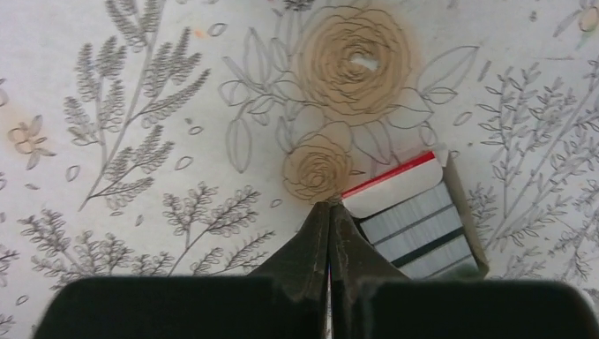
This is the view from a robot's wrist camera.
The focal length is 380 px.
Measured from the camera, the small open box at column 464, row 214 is 16 cm away.
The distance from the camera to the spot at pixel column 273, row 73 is 13 cm.
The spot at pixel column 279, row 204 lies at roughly 15 cm from the camera.
